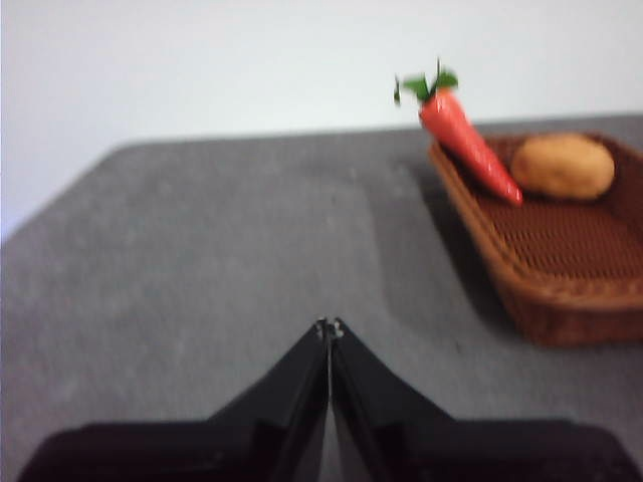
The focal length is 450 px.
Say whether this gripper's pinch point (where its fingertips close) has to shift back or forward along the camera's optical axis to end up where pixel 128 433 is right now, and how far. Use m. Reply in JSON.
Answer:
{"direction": "back", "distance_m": 0.077}

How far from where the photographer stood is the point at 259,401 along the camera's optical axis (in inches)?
3.35

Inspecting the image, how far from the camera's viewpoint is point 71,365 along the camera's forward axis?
0.305m

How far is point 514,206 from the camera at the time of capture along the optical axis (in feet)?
1.498

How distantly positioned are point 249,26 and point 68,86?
0.965 ft

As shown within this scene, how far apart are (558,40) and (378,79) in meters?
0.278

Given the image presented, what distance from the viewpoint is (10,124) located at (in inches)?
28.28

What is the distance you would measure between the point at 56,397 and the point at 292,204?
0.965 feet

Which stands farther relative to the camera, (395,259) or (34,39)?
(34,39)

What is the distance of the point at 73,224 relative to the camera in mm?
486

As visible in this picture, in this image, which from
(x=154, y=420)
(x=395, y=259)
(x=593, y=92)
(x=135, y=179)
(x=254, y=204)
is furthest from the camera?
(x=593, y=92)

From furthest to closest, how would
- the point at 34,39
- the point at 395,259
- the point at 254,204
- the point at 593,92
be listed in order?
the point at 593,92, the point at 34,39, the point at 254,204, the point at 395,259

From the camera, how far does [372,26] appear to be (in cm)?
68.2

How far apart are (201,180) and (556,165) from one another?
405 millimetres

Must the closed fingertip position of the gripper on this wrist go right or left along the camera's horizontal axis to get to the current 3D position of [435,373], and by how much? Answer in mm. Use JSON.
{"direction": "right", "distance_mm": 66}

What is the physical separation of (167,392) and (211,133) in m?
0.545

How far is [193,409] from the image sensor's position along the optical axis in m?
0.270

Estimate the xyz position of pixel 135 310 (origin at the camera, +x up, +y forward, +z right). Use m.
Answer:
(-0.053, 0.354, -0.150)

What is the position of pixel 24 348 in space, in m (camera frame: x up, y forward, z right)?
(-0.075, 0.321, -0.214)

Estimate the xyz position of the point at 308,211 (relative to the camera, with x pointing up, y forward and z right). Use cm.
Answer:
(3.3, 49.2, -2.2)

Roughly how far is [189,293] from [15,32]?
0.574m

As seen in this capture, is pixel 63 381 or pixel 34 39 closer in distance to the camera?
pixel 63 381

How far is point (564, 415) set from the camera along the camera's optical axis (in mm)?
256

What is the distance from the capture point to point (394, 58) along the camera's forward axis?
0.705m

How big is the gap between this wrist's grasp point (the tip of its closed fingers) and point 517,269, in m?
0.177

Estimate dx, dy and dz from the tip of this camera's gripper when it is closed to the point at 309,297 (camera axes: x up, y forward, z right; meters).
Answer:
(-0.017, 0.225, -0.015)
